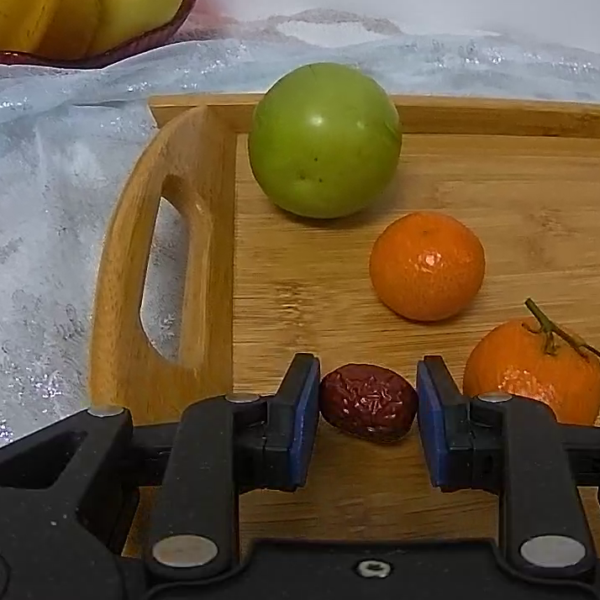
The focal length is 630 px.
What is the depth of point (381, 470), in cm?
15.9
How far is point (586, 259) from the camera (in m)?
0.244
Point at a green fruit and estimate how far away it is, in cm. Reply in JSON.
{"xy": [323, 140], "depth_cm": 21.8}
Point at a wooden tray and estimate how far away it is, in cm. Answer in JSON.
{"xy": [586, 210], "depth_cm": 27.4}
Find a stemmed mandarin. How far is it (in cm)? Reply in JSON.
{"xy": [536, 371], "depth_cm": 15.6}
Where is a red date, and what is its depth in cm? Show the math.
Pixel: (368, 401)
Endpoints: (358, 438), (378, 365)
Size in pixels = √((378 − 358)² + (438 − 365)²) = 76 px
Actual size ≈ 2.0 cm
Distance = focal length × actual size / size in pixels = 630 × 2.0 / 76 = 16.6 cm
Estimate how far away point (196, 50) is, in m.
0.362
